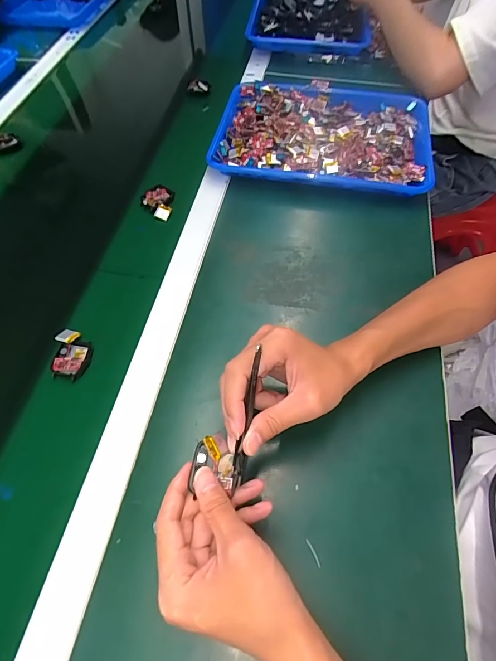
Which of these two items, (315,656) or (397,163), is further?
(397,163)

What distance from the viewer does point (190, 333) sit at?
43.1 centimetres

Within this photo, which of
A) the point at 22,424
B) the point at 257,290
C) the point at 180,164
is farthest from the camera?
the point at 180,164

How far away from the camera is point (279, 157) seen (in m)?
0.55

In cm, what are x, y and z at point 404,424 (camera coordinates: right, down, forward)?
(15.8, 9.4, 37.2)

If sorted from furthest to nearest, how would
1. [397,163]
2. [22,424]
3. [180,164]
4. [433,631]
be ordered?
1. [180,164]
2. [397,163]
3. [22,424]
4. [433,631]

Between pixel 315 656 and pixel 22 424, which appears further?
pixel 22 424

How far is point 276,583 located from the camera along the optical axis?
23.8 cm

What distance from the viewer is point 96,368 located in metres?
0.42

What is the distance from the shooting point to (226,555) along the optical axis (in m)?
0.24

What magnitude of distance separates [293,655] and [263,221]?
1.540 ft

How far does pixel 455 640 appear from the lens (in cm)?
28.2

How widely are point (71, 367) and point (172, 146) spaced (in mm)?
599

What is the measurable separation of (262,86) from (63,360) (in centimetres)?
56.1

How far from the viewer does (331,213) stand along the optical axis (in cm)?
54.7

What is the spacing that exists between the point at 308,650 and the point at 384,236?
1.487 ft

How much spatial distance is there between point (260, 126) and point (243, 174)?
0.10 m

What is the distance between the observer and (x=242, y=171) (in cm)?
54.6

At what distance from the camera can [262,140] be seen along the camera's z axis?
21.95 inches

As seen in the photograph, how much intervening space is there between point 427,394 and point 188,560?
0.915 ft

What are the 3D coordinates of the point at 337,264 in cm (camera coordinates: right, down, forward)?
(11.6, -8.6, 47.9)

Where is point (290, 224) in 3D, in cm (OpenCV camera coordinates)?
(6.0, -15.1, 52.7)
